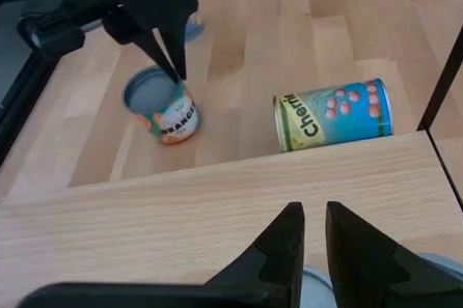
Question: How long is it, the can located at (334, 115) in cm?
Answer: 9.8 cm

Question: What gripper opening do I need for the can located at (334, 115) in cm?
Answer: 5.1 cm

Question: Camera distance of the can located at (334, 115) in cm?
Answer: 28.7 cm

